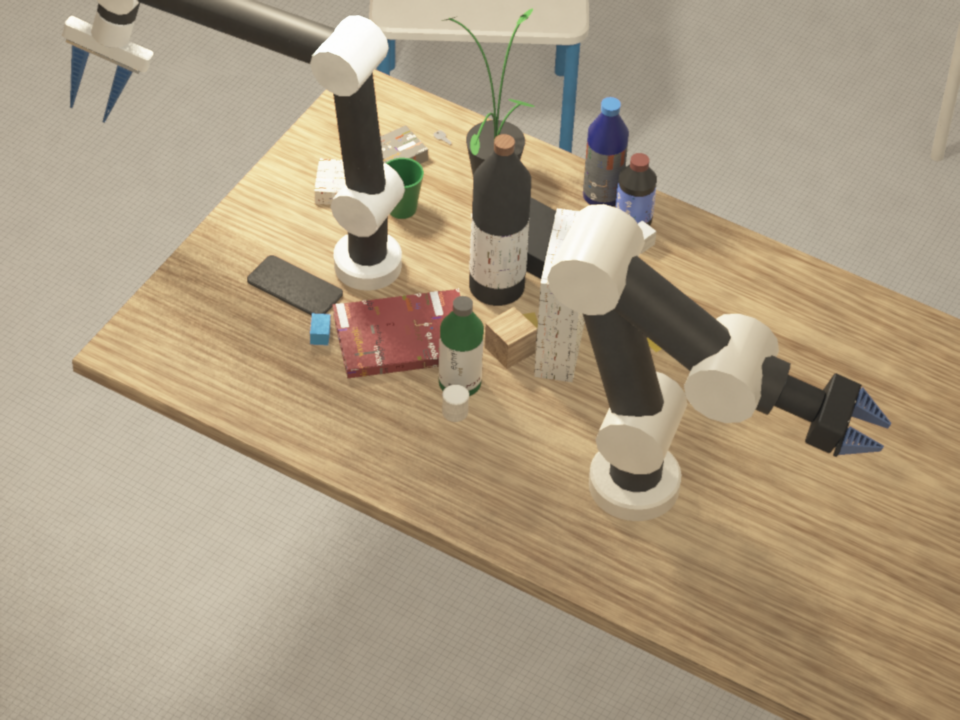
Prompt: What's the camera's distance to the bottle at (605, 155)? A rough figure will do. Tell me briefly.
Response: The bottle at (605, 155) sits about 4.2 meters away.

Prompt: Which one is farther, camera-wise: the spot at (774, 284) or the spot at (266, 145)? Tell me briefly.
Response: The spot at (266, 145) is the more distant one.

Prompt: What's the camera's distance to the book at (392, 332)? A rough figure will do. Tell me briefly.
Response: It's roughly 4.1 meters from the lens.

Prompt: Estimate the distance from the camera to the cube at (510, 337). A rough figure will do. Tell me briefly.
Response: Somewhere near 4.0 meters.

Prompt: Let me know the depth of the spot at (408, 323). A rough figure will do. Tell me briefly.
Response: It's roughly 4.1 meters from the lens.

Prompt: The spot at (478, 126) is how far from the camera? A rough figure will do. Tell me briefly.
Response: Roughly 4.3 meters.

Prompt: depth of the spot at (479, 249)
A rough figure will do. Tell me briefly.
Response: Its depth is about 4.1 meters.

